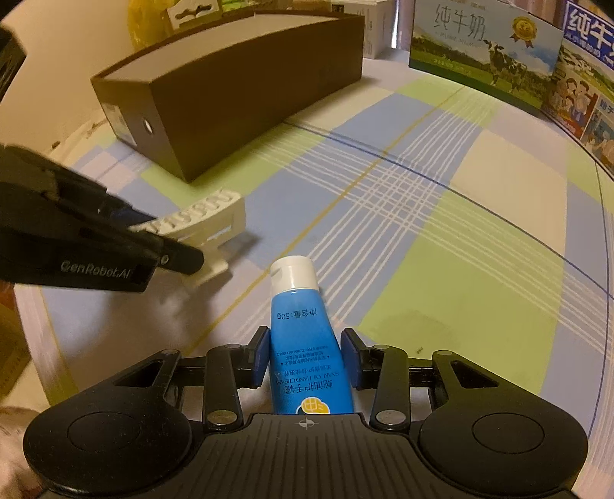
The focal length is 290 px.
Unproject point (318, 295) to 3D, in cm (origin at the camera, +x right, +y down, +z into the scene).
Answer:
(0.6, 2.3, 14.6)

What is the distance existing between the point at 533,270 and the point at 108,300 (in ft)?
1.163

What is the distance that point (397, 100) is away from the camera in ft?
1.108

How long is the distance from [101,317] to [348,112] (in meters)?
0.338

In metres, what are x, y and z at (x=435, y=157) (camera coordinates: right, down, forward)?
(0.131, -0.096, 0.264)

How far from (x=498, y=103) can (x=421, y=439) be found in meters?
0.519

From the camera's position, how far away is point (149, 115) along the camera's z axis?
0.674ft

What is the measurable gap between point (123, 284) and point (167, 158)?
18.0cm

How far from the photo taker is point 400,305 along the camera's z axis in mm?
179

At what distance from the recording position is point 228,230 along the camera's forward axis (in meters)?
0.190

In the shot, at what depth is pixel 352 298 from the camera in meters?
0.184

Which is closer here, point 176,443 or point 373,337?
point 176,443

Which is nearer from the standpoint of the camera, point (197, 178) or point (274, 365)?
point (274, 365)

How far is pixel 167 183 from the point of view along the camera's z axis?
0.267 m

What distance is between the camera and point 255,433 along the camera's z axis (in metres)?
0.050

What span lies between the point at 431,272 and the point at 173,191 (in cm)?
24.2

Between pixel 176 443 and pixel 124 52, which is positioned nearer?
pixel 176 443

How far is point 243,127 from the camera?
286 millimetres

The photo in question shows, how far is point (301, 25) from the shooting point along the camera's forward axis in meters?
0.241

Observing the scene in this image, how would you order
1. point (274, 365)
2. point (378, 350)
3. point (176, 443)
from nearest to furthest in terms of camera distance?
point (176, 443) < point (378, 350) < point (274, 365)

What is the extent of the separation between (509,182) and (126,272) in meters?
0.335

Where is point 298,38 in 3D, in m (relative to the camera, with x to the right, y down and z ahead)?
(-0.009, -0.232, 0.252)

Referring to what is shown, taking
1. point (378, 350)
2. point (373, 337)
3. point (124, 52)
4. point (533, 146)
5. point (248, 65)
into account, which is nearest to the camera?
point (378, 350)
